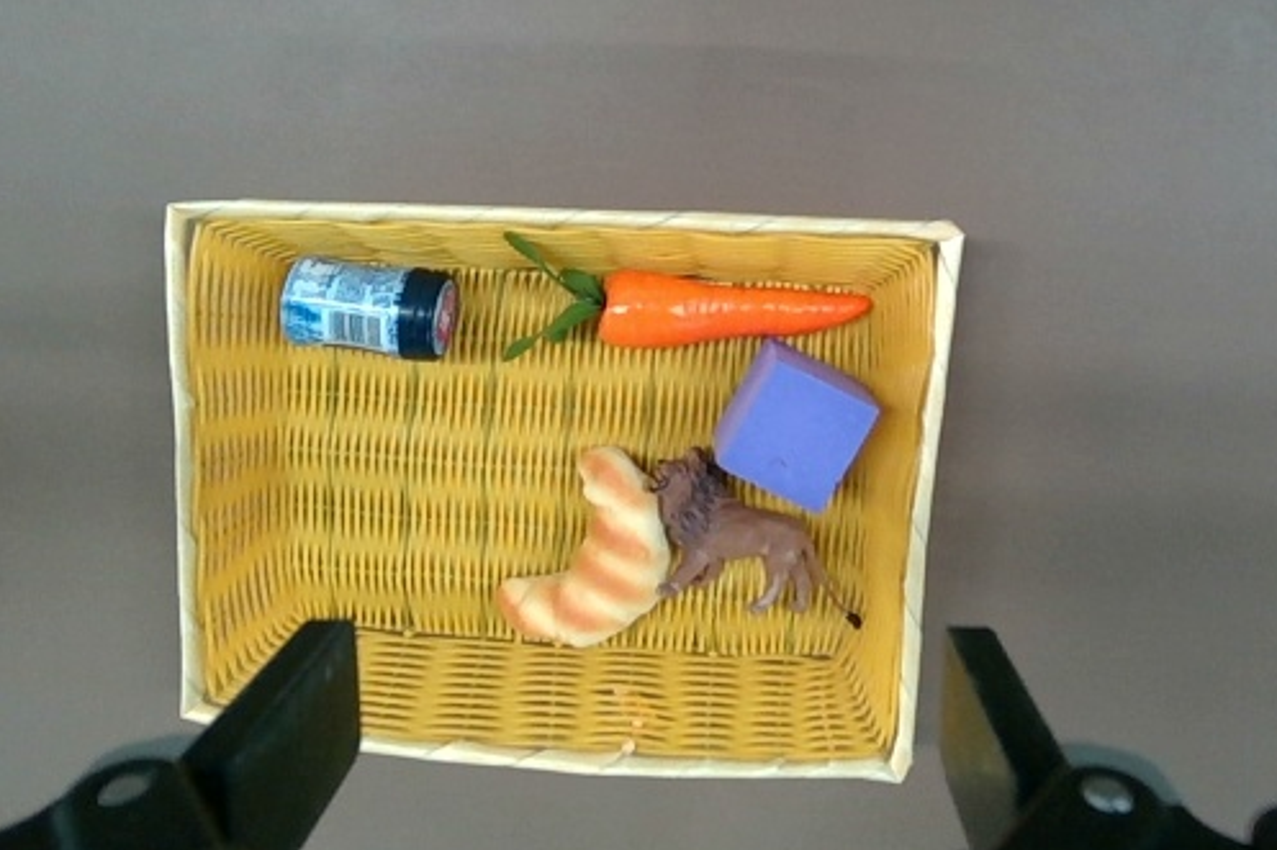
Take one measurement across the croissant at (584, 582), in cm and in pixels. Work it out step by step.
True size ≈ 10.3 cm
Edge pixels: (549, 640), (647, 483)
Size in pixels = √((647 − 549)² + (640 − 483)²) = 185 px
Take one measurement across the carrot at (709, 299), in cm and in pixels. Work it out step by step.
True size ≈ 15.6 cm
Edge pixels: (575, 296), (870, 303)
Size in pixels = √((870 − 575)² + (303 − 296)²) = 295 px
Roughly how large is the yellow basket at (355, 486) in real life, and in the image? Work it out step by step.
True size ≈ 38.2 cm
Edge pixels: (177, 478), (927, 502)
Size in pixels = √((927 − 177)² + (502 − 478)²) = 750 px
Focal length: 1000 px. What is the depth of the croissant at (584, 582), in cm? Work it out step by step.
Distance = focal length × true size / size in pixels = 1000 × 10.3 / 185 = 55.7 cm
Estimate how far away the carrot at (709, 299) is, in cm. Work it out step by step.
Distance = focal length × true size / size in pixels = 1000 × 15.6 / 295 = 52.9 cm
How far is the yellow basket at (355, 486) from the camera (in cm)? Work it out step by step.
Distance = focal length × true size / size in pixels = 1000 × 38.2 / 750 = 50.9 cm
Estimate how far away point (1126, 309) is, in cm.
54.2
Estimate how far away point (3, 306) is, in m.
0.560
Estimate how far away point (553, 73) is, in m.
0.536
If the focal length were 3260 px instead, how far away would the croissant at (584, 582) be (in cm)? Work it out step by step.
Distance = focal length × true size / size in pixels = 3260 × 10.3 / 185 = 181.5 cm
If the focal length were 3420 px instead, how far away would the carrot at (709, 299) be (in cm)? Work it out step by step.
Distance = focal length × true size / size in pixels = 3420 × 15.6 / 295 = 180.9 cm
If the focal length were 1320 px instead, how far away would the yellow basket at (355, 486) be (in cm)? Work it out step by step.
Distance = focal length × true size / size in pixels = 1320 × 38.2 / 750 = 67.2 cm
